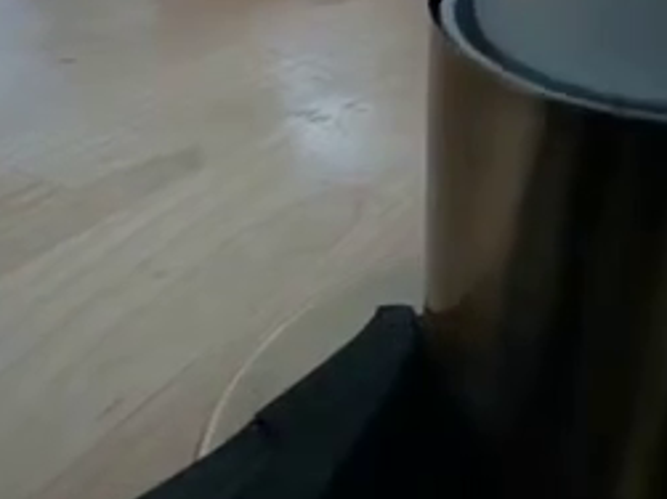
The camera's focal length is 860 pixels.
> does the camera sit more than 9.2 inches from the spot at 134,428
No.
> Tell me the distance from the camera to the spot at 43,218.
About 8 inches from the camera.
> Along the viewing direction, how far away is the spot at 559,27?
3 inches or so.
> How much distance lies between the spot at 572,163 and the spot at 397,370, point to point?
It's about 1 inch.
